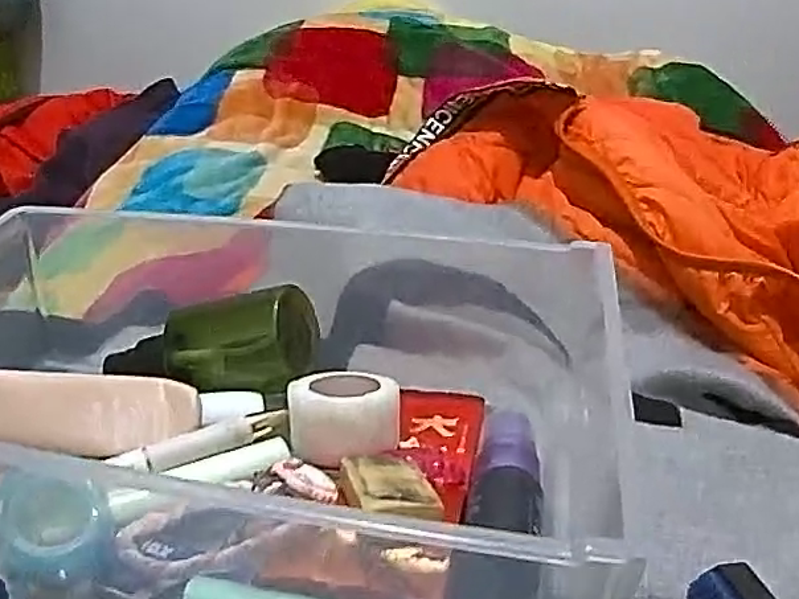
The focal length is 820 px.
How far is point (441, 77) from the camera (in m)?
0.897
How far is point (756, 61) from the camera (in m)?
1.563
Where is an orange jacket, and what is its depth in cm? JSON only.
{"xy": [721, 224], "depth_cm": 51.9}
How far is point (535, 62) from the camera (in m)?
0.916
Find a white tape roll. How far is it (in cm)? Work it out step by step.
Position in the image: (345, 414)
Edges: (290, 423), (398, 415)
Span in the image = √((398 − 290)² + (423 − 415)²) = 108 px
Physical span ≈ 3.7 cm
Depth = focal length × physical span / span in the image = 820 × 3.7 / 108 = 28.1 cm
